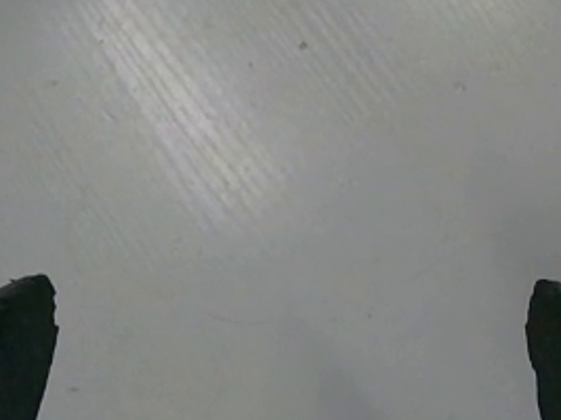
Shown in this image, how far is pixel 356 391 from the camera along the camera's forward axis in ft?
1.093

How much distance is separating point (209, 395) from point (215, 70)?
13.6cm

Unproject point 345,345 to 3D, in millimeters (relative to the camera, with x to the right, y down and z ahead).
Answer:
(26, 54, 333)

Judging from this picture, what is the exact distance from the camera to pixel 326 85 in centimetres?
32.5

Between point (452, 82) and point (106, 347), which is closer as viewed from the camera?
point (452, 82)

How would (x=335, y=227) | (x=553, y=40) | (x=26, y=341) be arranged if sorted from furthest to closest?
1. (x=335, y=227)
2. (x=553, y=40)
3. (x=26, y=341)

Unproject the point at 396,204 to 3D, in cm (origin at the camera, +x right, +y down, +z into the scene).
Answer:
(4.5, -0.2, 32.2)

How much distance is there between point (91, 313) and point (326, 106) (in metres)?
0.136

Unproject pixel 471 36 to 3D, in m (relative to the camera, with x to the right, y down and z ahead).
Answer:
(0.073, -0.066, 0.309)

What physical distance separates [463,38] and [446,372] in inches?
5.10

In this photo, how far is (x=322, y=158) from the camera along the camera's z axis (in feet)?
1.077

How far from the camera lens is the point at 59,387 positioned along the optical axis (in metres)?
0.369

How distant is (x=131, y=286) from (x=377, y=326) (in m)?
0.106

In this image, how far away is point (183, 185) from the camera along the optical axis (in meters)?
0.345

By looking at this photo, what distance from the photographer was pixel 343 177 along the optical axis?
1.072 ft

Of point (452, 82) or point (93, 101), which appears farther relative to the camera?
point (93, 101)

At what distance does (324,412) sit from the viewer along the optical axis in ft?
1.107

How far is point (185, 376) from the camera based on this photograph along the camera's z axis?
0.352 meters

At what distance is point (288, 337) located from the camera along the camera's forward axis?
1.111 feet

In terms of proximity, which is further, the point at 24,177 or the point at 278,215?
the point at 24,177

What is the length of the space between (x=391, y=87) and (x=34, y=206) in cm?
16.3

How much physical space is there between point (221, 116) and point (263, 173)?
2.9cm

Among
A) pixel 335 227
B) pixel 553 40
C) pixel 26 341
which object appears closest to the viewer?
pixel 26 341
